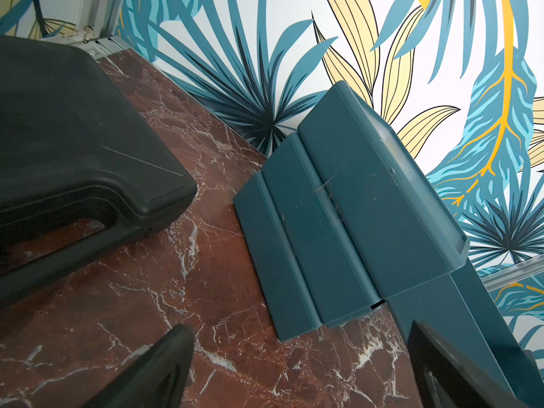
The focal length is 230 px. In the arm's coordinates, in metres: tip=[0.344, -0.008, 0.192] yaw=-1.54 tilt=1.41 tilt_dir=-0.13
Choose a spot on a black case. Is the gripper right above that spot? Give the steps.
Black case: at (73, 159)
Spot straight below the gripper: (141, 407)
Error right in the picture ≈ -0.134 m
Error up in the picture ≈ 0.114 m
Picture right, in the arm's axes = (cos(yaw), sin(yaw)) = (cos(-1.54), sin(-1.54)) = (0.031, -1.000)
Picture up, in the arm's axes = (-sin(yaw), cos(yaw)) = (1.000, 0.031)
Move = error right · picture right + error up · picture up = -0.134 · (0.031, -1.000) + 0.114 · (1.000, 0.031) = (0.110, 0.138) m
New position = tip + move = (0.344, -0.008) + (0.110, 0.138) = (0.454, 0.130) m
Distance to move = √(0.110² + 0.138²) = 0.176 m
Lined up (within 0.02 m)? 0.176 ≥ 0.02, so no
